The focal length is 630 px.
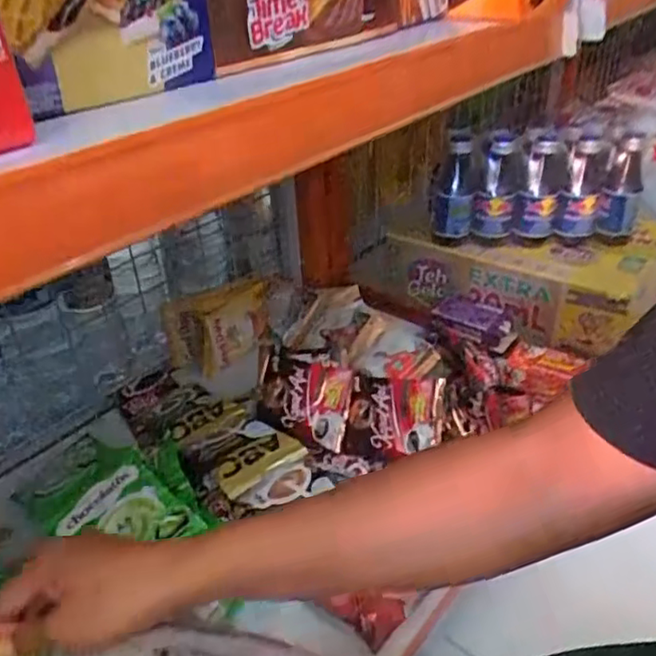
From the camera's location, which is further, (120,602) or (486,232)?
(486,232)

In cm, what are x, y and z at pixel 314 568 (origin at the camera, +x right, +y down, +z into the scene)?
(-0.8, 13.4, 34.9)

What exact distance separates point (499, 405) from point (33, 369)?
1.734ft

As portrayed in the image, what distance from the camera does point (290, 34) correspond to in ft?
1.424

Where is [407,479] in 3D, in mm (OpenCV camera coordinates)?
(45, 85, 353)

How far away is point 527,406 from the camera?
59.9cm

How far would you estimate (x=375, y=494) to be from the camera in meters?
0.352

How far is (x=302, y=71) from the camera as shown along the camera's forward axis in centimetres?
43.9

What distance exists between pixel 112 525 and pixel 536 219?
1.999 ft

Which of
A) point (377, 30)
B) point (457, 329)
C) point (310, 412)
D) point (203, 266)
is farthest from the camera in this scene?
point (203, 266)

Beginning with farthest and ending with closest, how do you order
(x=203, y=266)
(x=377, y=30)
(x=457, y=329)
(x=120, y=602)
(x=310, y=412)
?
1. (x=203, y=266)
2. (x=457, y=329)
3. (x=310, y=412)
4. (x=377, y=30)
5. (x=120, y=602)

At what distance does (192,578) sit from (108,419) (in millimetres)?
461

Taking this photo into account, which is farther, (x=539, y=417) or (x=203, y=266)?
(x=203, y=266)

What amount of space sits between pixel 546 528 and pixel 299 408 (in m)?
0.339

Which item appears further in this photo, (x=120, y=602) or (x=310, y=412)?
(x=310, y=412)

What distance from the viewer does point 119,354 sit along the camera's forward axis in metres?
0.813

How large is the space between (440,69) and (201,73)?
184 millimetres

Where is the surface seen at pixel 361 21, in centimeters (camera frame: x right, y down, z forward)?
(2.5, -23.0, 46.8)

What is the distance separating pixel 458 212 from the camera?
2.595 ft

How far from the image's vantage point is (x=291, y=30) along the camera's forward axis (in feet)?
1.400

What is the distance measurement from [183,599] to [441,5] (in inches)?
19.76

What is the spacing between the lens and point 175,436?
2.146 ft

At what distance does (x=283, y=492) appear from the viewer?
1.819 ft
